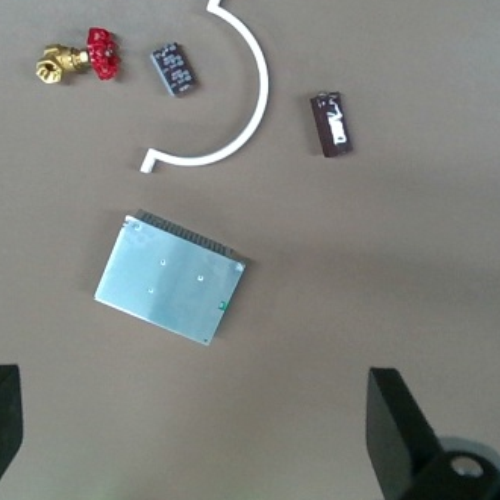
how wide would u say the flat silver metal box at (171, 279) is
[centimeters]
13.3 cm.
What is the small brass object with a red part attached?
A valve
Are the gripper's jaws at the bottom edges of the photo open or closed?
Open
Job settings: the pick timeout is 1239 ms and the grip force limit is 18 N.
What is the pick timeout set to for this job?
1239 ms
Guess how far the white curved bracket at (264, 84) is from the lens. [centimeters]
58.1 cm.
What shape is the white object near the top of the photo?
Curved, like an arc
